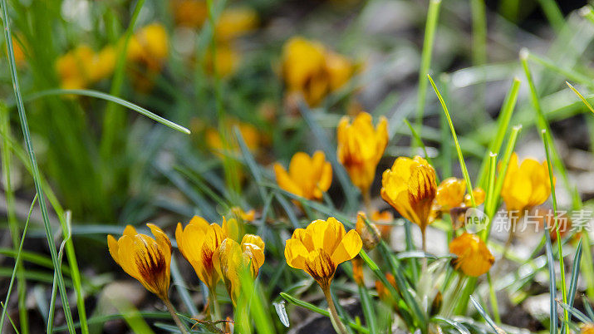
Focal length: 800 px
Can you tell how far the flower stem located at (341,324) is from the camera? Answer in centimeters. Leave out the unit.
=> 33.7
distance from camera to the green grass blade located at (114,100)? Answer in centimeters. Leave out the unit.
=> 34.4
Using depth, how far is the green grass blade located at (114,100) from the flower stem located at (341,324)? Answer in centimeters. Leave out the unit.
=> 13.7
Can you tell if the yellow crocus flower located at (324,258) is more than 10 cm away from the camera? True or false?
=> true
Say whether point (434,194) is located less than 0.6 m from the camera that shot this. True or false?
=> true
